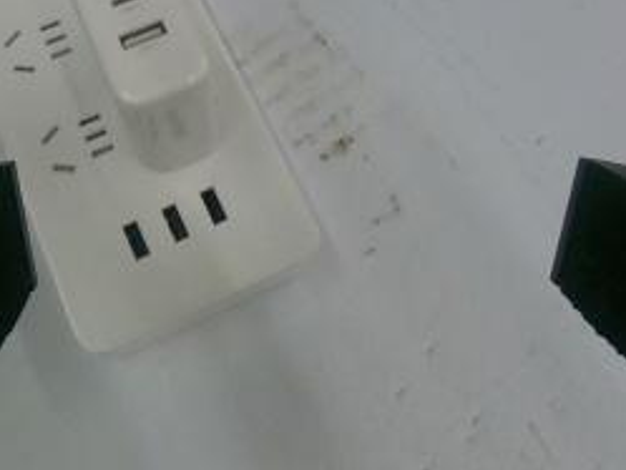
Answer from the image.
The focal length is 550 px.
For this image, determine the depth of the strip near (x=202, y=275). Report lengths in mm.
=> Approximately 175 millimetres
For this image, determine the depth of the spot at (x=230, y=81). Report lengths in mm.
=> Approximately 192 millimetres
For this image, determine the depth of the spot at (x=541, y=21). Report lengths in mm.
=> Approximately 252 millimetres
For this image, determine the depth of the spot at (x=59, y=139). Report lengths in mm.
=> Approximately 179 millimetres
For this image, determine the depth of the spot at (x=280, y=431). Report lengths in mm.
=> Approximately 197 millimetres
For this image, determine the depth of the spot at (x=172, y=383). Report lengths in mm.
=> Approximately 195 millimetres
